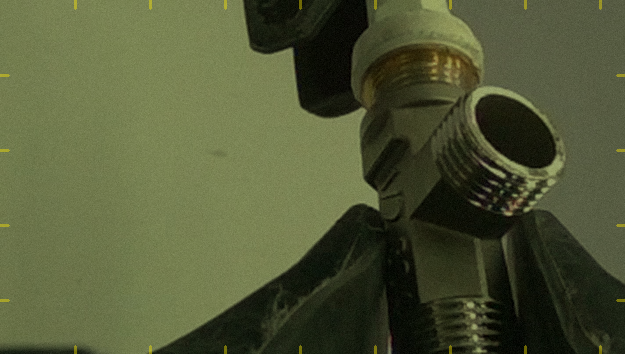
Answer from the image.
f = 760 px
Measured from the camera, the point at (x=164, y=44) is 74.5 centimeters away.
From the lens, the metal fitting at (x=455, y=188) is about 12.0 centimeters away.
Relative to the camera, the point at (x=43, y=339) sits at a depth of 56.2 centimeters.
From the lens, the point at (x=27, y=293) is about 56.6 centimeters away.
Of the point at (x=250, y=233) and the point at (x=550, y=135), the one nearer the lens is the point at (x=550, y=135).
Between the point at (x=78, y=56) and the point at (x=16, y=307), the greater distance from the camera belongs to the point at (x=78, y=56).
